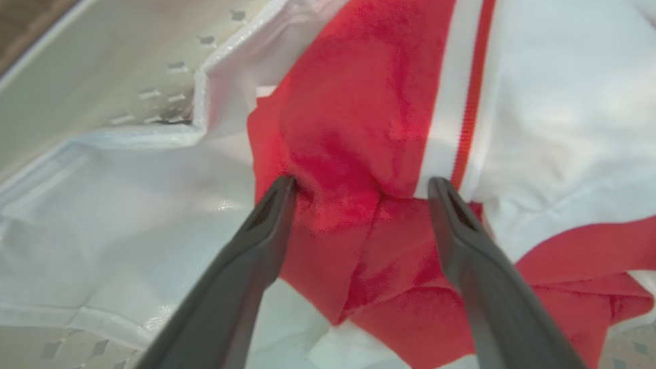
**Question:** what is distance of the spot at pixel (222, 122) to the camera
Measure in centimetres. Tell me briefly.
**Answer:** 12.1 centimetres or so.

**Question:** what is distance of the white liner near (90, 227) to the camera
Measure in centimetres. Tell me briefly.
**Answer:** 11.8 centimetres or so.

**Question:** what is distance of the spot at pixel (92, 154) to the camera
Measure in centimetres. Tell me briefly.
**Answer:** 10.4 centimetres or so.

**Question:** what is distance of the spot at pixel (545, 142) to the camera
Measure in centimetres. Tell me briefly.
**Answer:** 9.2 centimetres or so.

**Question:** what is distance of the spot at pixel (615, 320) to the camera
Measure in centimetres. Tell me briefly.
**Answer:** 12.6 centimetres or so.

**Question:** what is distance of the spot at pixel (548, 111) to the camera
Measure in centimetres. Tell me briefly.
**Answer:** 9.1 centimetres or so.

